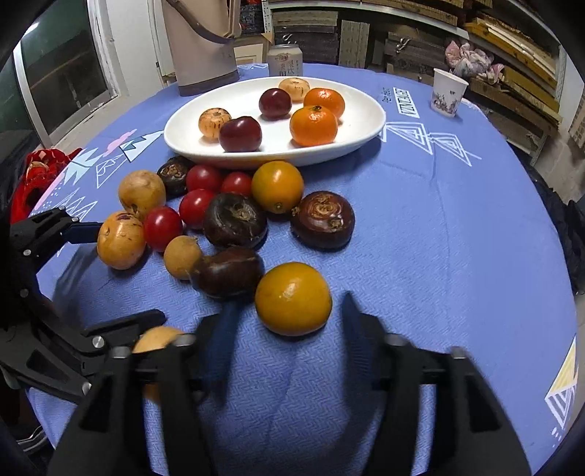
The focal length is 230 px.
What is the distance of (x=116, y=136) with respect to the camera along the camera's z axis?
32.5 centimetres

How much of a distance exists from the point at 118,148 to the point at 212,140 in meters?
0.229

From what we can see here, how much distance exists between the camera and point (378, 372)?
0.198 ft

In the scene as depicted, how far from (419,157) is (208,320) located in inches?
9.80

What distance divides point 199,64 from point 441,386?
584mm

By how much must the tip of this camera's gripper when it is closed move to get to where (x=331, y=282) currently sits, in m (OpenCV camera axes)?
(0.024, -0.012, 0.003)

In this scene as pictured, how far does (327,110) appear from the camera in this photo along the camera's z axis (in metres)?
0.179

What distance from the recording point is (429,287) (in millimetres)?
123

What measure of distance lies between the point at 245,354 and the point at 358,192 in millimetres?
146

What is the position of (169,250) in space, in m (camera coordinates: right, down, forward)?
(-0.074, 0.006, 0.126)

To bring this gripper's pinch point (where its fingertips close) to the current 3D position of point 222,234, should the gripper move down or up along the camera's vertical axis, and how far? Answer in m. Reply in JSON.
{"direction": "up", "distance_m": 0.040}

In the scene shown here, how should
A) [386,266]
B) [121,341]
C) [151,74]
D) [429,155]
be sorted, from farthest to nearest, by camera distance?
[151,74] → [429,155] → [386,266] → [121,341]

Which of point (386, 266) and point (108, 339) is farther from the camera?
point (386, 266)

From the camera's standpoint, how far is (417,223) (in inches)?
6.06

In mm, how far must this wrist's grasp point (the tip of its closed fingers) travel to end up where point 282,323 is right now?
34

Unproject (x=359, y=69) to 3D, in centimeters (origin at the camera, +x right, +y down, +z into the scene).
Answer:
(19.3, -46.8, 45.9)

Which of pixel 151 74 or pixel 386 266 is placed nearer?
pixel 386 266

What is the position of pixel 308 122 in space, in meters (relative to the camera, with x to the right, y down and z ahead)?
(0.017, -0.104, 0.177)

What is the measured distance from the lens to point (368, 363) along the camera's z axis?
6.6 centimetres

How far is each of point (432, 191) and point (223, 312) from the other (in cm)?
19.7

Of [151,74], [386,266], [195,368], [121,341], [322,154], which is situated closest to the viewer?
[195,368]

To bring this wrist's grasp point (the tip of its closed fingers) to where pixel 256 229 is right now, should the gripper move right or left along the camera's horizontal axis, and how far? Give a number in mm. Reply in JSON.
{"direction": "left", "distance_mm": 21}

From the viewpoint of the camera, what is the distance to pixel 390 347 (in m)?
0.069

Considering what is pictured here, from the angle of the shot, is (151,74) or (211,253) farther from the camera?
(151,74)

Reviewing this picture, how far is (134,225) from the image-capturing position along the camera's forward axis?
0.437ft

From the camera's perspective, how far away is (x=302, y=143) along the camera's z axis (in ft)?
0.632

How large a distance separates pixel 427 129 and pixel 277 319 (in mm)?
326
